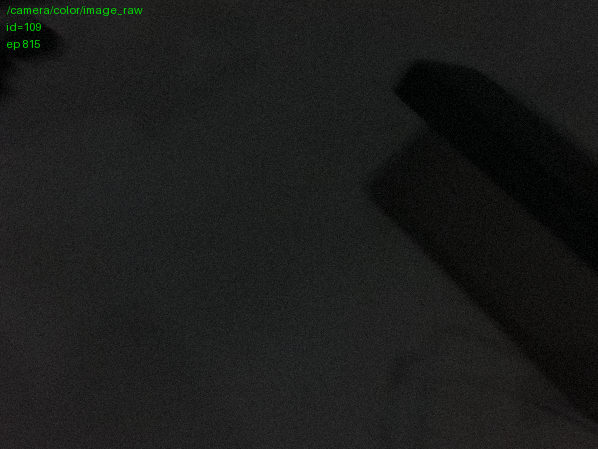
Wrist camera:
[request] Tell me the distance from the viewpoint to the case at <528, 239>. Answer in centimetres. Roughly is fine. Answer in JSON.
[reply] {"value_cm": 32}
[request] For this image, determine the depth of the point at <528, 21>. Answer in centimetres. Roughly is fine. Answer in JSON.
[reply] {"value_cm": 35}
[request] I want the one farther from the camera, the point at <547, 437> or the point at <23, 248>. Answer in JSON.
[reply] {"value": "point at <23, 248>"}
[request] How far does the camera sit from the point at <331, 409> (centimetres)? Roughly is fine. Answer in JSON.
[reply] {"value_cm": 34}
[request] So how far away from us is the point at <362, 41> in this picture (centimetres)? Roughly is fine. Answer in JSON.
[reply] {"value_cm": 38}
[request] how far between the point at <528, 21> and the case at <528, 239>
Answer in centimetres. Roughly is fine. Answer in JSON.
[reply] {"value_cm": 11}
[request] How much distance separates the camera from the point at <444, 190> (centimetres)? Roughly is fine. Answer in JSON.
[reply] {"value_cm": 34}
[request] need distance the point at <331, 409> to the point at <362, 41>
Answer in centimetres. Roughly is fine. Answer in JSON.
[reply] {"value_cm": 20}
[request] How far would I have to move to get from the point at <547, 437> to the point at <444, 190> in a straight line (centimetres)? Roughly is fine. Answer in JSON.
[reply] {"value_cm": 12}
